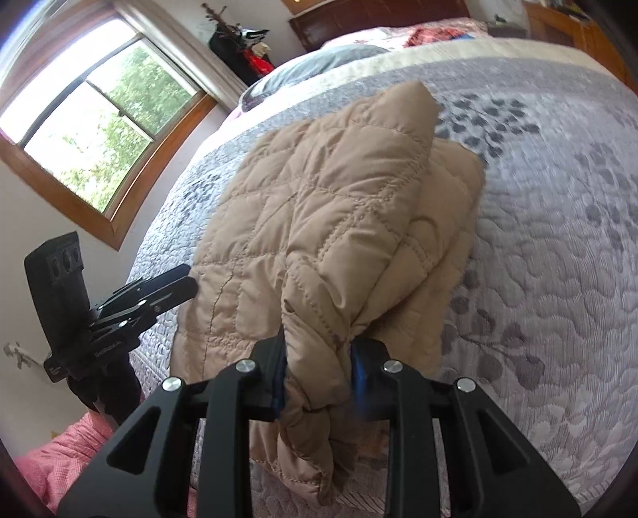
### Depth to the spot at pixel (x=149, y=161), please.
I'd say 125.7 centimeters.

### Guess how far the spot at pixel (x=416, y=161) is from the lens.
I'd estimate 11.0 centimeters.

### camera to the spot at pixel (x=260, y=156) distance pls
The depth is 22.7 centimeters.

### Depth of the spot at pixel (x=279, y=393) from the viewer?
Close to 7.3 centimeters.

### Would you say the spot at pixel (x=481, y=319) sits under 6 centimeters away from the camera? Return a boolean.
False

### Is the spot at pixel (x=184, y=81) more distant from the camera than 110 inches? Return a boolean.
False

